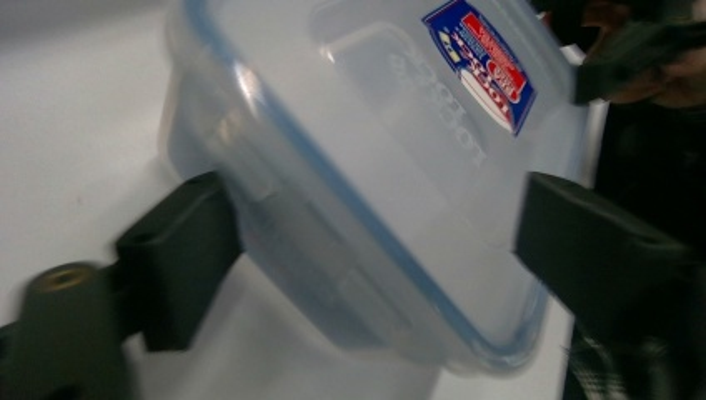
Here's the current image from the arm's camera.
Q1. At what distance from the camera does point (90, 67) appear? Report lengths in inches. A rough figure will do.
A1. approximately 5 in

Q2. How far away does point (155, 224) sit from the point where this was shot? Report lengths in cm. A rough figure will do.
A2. approximately 7 cm

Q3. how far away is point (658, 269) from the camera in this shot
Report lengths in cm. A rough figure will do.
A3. approximately 7 cm

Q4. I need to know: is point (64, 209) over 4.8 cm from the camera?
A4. yes

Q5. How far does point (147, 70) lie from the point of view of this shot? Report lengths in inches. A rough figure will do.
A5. approximately 6 in

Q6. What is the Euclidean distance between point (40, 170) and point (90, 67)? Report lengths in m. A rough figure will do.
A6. approximately 0.04 m

